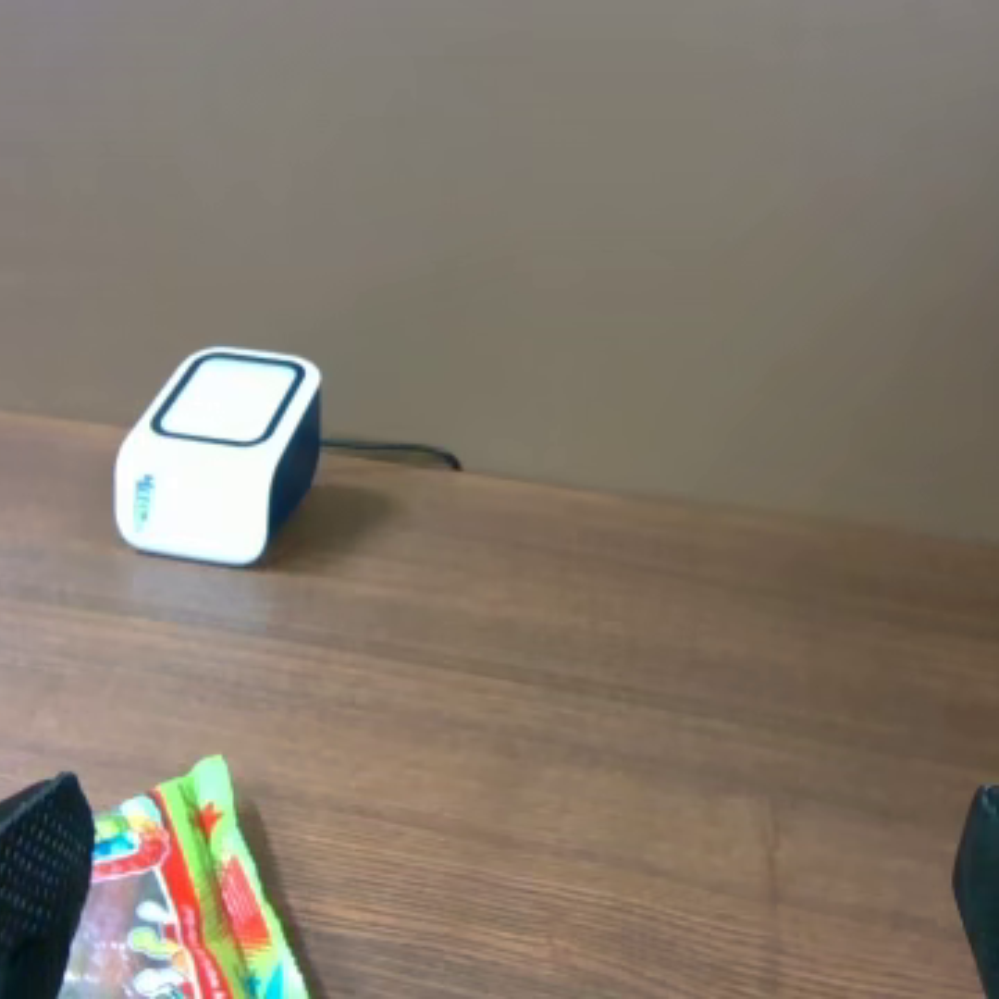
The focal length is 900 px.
wrist-cam vertical offset from the gripper axis to the candy bag seen at x=178, y=931:
150 millimeters down
fingertips to the candy bag seen at x=178, y=931 along approach axis:
110 millimeters
the candy bag seen at x=178, y=931 left/right of gripper:
left
